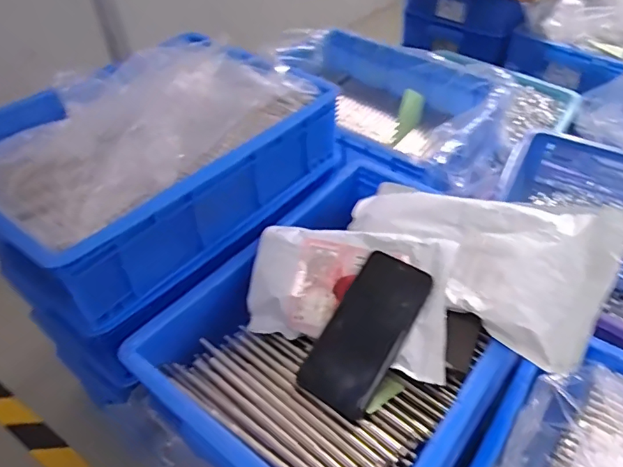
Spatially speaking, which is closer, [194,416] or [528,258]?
[194,416]

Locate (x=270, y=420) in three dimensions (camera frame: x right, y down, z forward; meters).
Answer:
(-0.039, 0.178, 0.476)

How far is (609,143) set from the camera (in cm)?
100.6

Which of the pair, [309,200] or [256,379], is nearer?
[256,379]

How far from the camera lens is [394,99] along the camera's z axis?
97.7 centimetres

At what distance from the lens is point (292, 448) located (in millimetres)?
456

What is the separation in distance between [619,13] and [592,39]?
0.091m

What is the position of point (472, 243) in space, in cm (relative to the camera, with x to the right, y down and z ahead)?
(17.2, 1.1, 52.5)

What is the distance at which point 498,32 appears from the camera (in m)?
1.226

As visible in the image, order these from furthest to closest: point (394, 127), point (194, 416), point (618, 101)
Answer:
1. point (618, 101)
2. point (394, 127)
3. point (194, 416)

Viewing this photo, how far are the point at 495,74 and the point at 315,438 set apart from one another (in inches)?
26.86

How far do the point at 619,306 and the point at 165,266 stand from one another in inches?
23.96

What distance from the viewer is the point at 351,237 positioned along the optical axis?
1.824 ft

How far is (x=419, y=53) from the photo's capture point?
36.66 inches

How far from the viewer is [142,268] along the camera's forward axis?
1.696ft

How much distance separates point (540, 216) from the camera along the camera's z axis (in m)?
0.533

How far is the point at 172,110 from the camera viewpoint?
0.502 m

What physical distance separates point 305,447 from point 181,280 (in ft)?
0.742

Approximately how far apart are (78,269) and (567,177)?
834mm

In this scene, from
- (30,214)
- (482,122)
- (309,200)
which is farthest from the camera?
(482,122)

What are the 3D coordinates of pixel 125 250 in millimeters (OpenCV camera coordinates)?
(-177, 16, 486)

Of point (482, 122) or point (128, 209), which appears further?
point (482, 122)

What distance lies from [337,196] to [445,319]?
25.4cm
